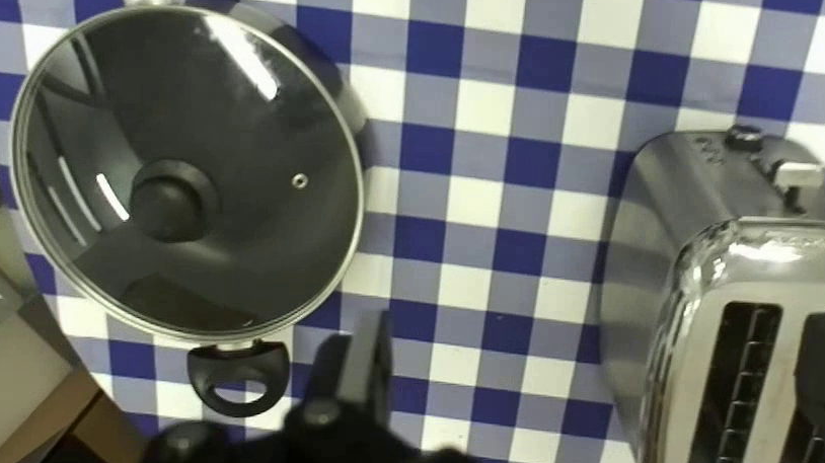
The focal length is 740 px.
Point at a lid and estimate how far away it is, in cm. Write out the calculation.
Location: (188, 164)
Endpoints: (14, 173), (359, 173)
Size in pixels = 359 − 14 = 345 px
True size ≈ 24.2 cm
Depth = focal length × true size / size in pixels = 740 × 24.2 / 345 = 51.9 cm
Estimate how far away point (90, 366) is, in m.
0.696
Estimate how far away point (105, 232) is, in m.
0.528
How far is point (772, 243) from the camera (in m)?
0.422
